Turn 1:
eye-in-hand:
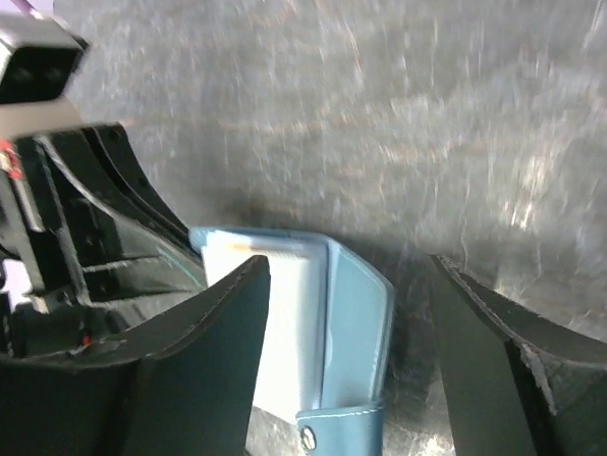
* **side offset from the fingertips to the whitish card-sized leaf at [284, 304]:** 1.2 in to the left
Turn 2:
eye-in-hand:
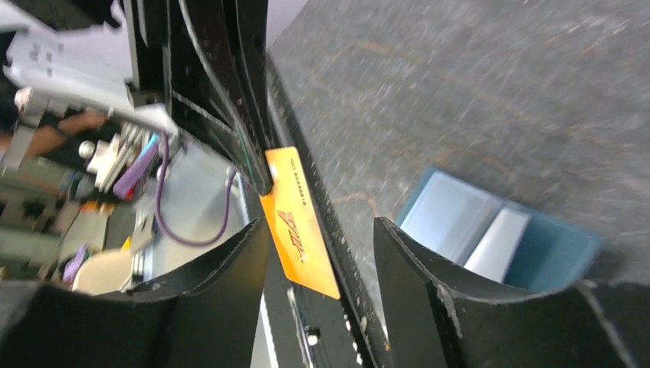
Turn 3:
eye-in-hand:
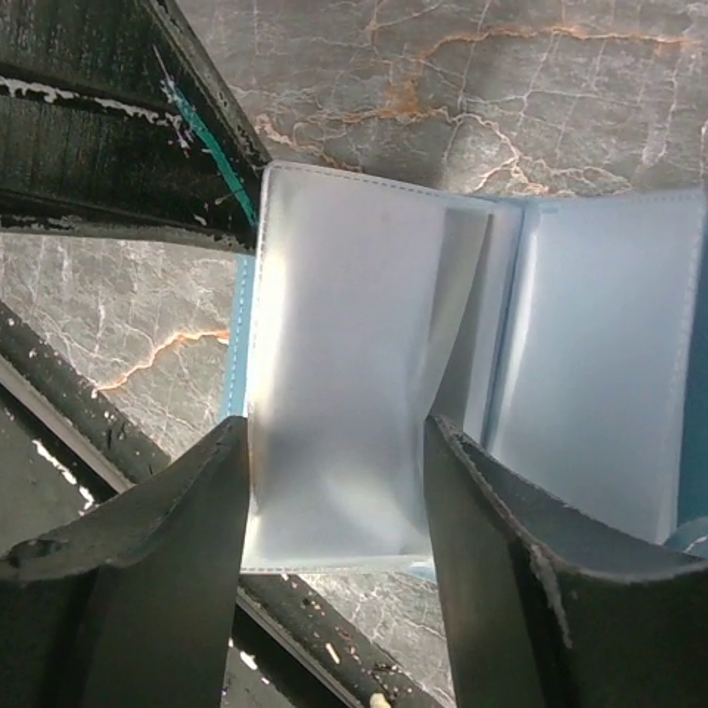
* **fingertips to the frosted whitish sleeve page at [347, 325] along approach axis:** 0.5 in
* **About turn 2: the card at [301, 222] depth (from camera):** 7.0 in
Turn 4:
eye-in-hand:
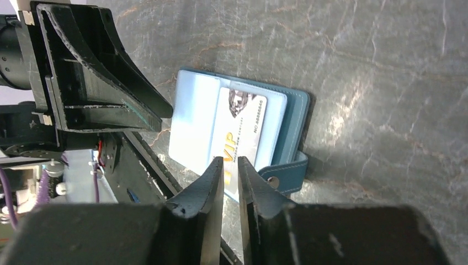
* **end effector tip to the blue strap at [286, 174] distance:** 1.4 in
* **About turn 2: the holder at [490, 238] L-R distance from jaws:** 5.1 in to the right
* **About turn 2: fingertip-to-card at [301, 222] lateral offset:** 0.4 in to the left
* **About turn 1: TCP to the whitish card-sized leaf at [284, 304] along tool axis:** 0.8 in
